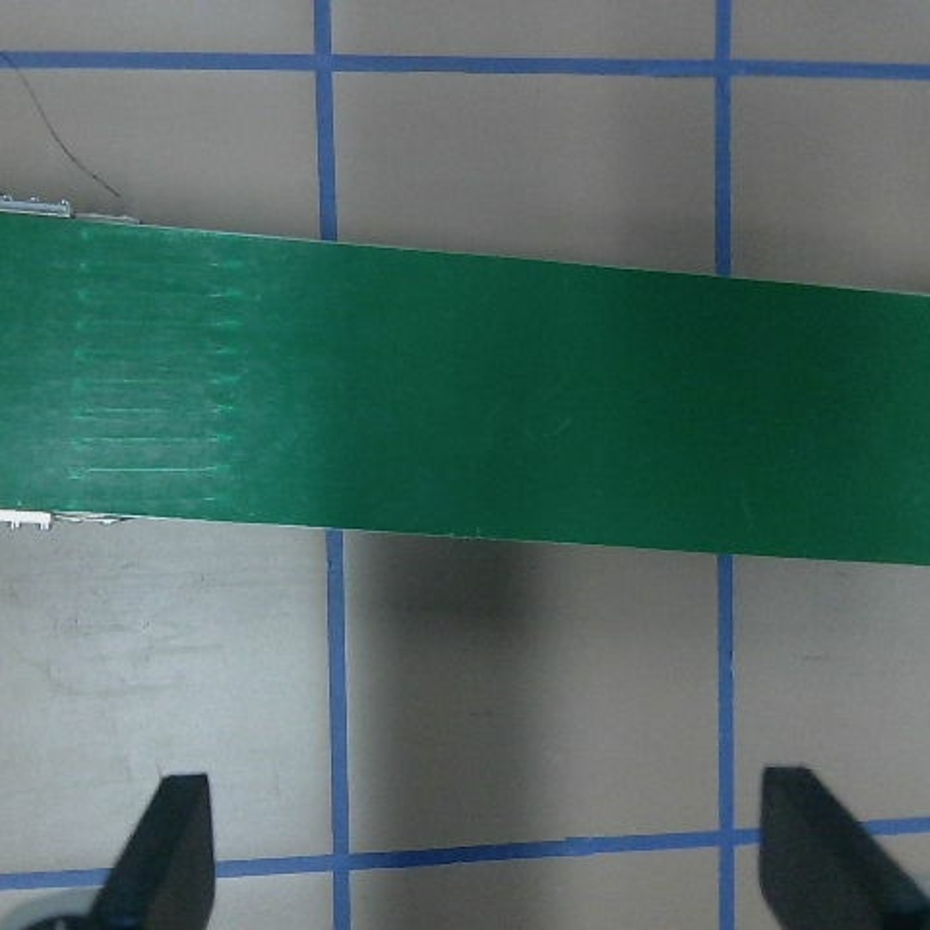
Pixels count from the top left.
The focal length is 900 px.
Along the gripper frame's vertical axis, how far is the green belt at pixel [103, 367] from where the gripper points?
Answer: 77 mm up
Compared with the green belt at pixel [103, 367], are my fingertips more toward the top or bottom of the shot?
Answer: bottom
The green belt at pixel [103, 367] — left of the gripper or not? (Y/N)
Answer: Y
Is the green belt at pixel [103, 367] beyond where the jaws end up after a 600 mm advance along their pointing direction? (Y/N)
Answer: N
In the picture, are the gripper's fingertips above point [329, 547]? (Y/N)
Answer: N
